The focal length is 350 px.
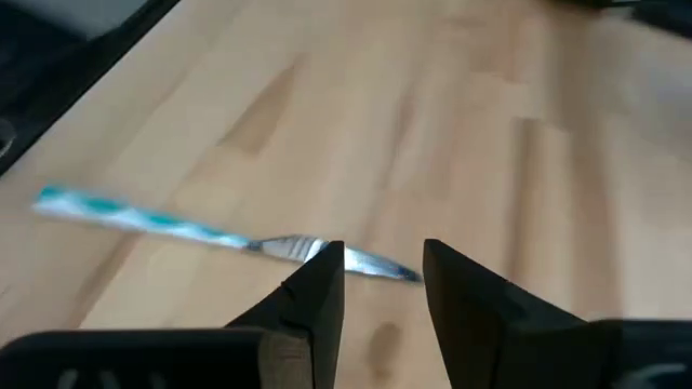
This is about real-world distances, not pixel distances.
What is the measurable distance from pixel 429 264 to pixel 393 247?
13.5 cm

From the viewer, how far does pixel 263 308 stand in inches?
2.51

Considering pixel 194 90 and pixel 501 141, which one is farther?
pixel 501 141

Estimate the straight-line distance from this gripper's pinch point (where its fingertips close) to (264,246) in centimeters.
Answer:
12.4

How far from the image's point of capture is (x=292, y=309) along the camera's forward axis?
0.063 m

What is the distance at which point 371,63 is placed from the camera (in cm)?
31.0

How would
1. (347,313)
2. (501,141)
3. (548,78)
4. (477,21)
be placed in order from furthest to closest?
(477,21)
(548,78)
(501,141)
(347,313)

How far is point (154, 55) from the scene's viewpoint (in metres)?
0.275

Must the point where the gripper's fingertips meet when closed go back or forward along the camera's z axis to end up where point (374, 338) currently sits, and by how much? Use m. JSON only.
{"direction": "forward", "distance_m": 0.091}

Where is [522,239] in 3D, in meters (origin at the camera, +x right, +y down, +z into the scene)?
(0.121, 0.032, 0.247)

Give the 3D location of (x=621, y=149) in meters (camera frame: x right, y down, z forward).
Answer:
(0.237, -0.040, 0.306)

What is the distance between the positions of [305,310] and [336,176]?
7.41 inches

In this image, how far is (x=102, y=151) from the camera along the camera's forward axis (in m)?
0.228

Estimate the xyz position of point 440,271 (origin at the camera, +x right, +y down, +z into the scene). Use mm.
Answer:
(22, 19, 87)

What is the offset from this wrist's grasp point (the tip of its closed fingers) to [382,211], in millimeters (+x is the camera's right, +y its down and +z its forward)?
(10, -7, 131)

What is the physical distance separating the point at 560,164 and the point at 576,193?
2.8 centimetres

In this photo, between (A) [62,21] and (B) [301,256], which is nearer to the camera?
(B) [301,256]

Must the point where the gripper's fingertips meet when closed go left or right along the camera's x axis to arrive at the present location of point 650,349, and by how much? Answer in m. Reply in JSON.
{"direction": "right", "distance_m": 0.019}

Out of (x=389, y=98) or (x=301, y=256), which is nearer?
(x=301, y=256)

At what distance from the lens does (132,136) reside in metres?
0.238

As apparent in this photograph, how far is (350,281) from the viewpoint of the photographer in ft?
0.700

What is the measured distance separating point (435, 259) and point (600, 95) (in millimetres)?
351

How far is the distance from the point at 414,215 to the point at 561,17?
1.077ft

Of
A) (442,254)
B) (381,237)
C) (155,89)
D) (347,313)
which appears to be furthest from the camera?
(155,89)

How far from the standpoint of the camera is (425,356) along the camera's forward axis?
200 mm

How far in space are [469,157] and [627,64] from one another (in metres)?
0.248

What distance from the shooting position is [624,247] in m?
0.256
